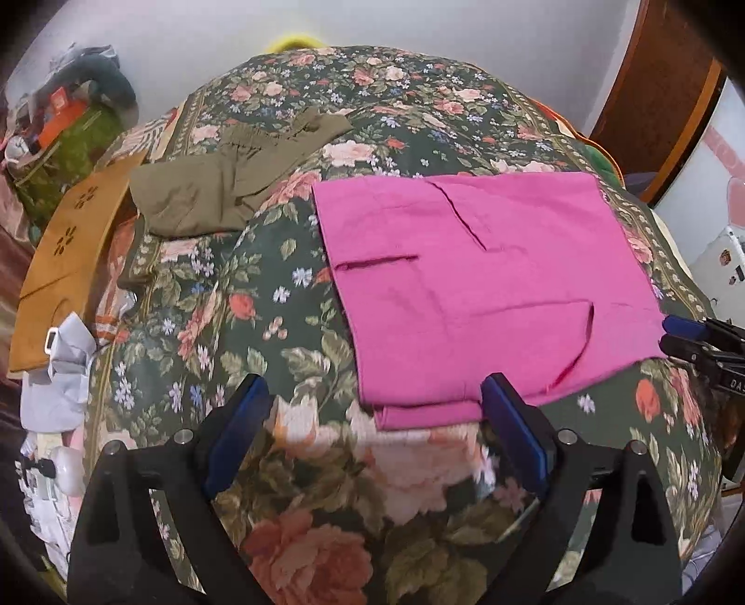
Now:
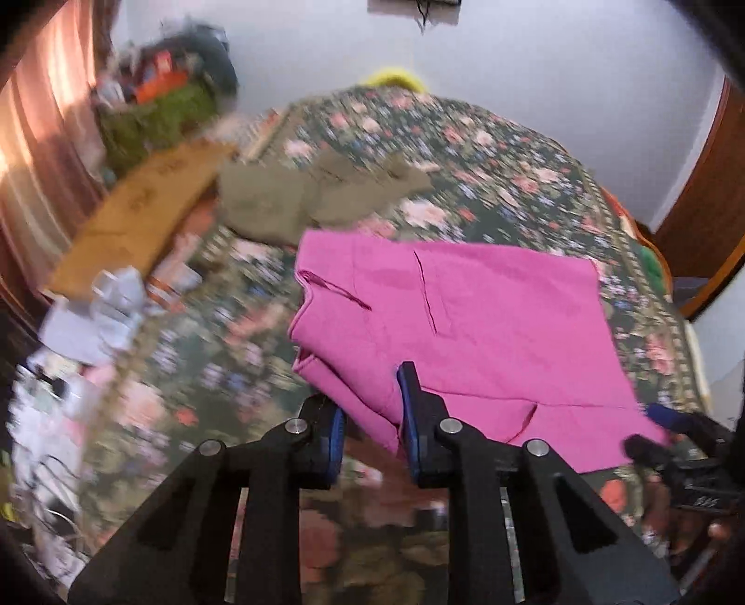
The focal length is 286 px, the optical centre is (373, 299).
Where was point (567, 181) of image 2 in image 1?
[492, 96]
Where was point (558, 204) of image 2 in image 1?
[487, 119]
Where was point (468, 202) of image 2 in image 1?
[394, 131]
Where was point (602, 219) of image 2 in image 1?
[537, 126]
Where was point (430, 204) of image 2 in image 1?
[354, 143]
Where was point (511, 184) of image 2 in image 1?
[433, 109]
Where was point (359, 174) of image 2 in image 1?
[272, 138]
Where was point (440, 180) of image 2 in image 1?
[359, 119]
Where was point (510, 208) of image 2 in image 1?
[439, 129]
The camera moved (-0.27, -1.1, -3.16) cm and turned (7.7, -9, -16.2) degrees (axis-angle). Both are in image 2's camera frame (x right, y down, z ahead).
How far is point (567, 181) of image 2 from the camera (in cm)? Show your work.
Same point in image 1: (492, 96)
Lens distortion: too large to triangulate
Estimated depth ~ 45.3 cm
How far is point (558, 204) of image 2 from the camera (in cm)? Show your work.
Same point in image 1: (487, 119)
Lens distortion: too large to triangulate
Estimated depth ~ 42.6 cm
